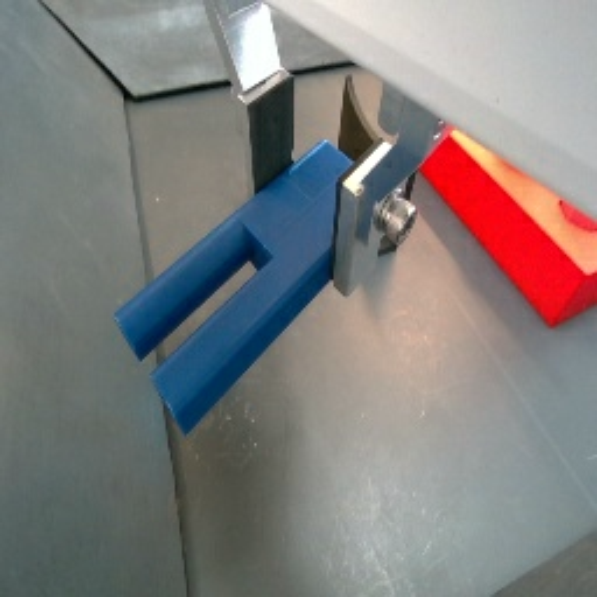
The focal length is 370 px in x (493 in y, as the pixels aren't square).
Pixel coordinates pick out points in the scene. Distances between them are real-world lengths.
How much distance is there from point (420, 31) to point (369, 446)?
0.708ft

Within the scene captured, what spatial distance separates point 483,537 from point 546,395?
0.106 meters

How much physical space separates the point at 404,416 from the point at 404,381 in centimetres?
2.3

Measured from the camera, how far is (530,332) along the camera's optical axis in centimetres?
30.2

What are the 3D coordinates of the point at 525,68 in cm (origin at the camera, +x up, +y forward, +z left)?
(2.7, 5.6, -3.6)

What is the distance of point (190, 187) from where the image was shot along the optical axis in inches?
15.09

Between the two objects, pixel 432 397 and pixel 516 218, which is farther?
pixel 516 218

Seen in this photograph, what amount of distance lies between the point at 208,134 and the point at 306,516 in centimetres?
34.5

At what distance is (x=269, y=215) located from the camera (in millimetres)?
151

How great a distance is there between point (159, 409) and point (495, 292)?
28.8 cm

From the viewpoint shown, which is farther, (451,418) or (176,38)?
(176,38)

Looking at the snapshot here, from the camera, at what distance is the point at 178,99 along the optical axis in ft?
1.564

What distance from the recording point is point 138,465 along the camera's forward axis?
8.23 inches

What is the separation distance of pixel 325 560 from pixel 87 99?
408 millimetres

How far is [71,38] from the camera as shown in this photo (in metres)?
0.440

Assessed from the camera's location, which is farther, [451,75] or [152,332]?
[152,332]

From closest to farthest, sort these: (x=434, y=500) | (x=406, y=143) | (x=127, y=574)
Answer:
1. (x=406, y=143)
2. (x=127, y=574)
3. (x=434, y=500)

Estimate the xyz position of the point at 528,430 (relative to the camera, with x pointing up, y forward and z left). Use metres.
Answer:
(-0.071, 0.257, -0.168)

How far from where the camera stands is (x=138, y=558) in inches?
7.20

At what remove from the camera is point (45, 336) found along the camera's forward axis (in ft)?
0.683

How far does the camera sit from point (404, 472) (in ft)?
0.785

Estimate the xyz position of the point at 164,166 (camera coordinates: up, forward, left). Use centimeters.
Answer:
(10.9, 40.1, 14.1)

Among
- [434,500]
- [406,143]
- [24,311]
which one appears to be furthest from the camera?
[434,500]
